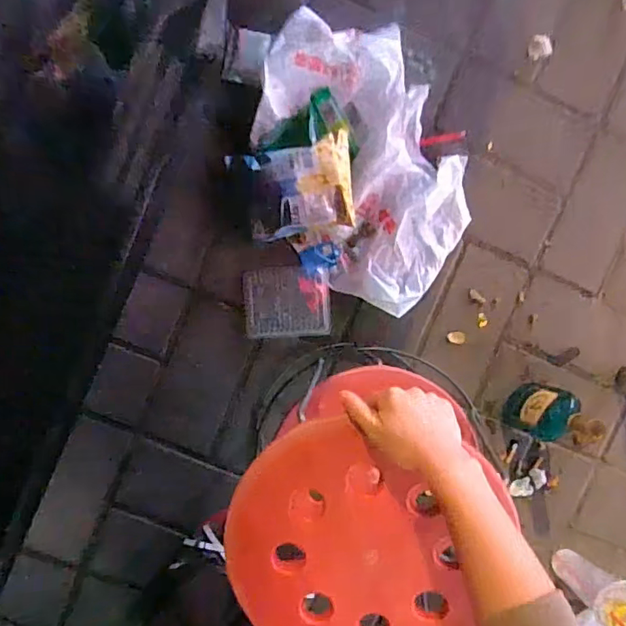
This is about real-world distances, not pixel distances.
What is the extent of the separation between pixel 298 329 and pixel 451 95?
438mm

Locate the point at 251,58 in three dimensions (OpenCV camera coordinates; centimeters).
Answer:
(-9.0, -36.2, 81.0)

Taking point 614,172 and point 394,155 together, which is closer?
point 394,155

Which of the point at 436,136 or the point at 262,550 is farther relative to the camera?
the point at 436,136

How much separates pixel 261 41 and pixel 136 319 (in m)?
0.445

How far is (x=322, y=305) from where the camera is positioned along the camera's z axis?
2.756 feet

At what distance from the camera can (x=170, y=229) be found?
2.697 ft

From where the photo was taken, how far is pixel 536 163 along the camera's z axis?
87.9 cm

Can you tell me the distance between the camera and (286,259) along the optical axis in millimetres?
840

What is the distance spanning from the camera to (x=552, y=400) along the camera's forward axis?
2.556 feet

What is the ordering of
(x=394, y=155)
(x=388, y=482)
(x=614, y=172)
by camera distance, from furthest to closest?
(x=614, y=172)
(x=394, y=155)
(x=388, y=482)

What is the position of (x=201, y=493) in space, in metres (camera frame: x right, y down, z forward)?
(-0.191, 0.312, 0.854)

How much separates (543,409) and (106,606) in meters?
0.762

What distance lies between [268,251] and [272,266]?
0.075 ft

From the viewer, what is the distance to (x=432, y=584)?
0.472m

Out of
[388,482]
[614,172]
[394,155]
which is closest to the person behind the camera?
[388,482]

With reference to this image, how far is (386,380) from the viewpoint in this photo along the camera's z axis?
0.644 meters

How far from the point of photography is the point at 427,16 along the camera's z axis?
33.89 inches

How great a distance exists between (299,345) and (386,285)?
6.69 inches

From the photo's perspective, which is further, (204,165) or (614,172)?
(614,172)

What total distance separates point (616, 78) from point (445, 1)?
0.299 meters

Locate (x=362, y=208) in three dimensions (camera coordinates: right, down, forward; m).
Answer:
(0.078, -0.157, 0.842)

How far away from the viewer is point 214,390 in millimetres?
839
